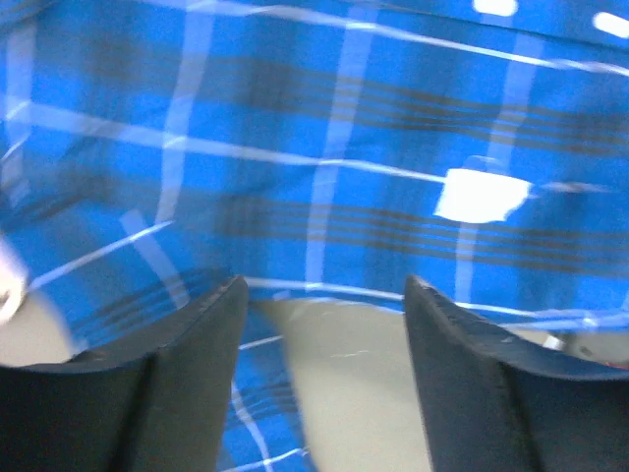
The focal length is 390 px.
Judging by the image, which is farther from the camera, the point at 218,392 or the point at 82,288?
the point at 82,288

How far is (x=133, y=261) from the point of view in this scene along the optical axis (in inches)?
12.65

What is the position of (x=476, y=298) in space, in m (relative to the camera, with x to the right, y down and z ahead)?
(0.131, 0.052, 0.319)

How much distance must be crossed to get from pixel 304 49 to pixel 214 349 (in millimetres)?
249

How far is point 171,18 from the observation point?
286 millimetres

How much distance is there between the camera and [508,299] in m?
0.316

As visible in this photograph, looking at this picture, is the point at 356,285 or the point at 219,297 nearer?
the point at 219,297

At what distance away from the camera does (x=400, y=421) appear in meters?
0.362

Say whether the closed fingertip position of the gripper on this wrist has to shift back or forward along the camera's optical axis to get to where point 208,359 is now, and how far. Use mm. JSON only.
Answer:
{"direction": "back", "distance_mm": 45}

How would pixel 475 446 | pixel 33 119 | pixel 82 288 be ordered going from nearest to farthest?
pixel 475 446 → pixel 33 119 → pixel 82 288

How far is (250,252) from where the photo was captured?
1.015 ft

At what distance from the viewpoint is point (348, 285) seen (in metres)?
0.317

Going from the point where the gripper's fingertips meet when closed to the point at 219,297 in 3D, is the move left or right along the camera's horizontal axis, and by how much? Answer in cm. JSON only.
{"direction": "left", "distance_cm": 3.2}

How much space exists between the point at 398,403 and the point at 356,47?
12.19 inches

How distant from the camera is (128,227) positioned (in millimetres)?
313

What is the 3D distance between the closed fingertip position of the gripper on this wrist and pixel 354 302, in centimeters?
17.6

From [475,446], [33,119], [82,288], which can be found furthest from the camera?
[82,288]

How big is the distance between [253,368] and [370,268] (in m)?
0.140

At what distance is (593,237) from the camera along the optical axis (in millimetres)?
307

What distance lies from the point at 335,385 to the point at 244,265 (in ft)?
0.480

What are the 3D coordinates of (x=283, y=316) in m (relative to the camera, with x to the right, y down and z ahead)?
(-0.032, 0.070, 0.340)

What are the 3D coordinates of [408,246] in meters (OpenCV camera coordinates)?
(0.073, 0.008, 0.317)

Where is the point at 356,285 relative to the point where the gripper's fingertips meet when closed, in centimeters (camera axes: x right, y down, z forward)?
(2.9, 2.1, 16.8)

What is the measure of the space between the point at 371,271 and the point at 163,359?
25.2 centimetres

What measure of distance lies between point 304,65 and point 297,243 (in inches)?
5.40

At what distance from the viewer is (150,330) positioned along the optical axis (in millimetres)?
92

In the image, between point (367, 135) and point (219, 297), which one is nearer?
point (219, 297)
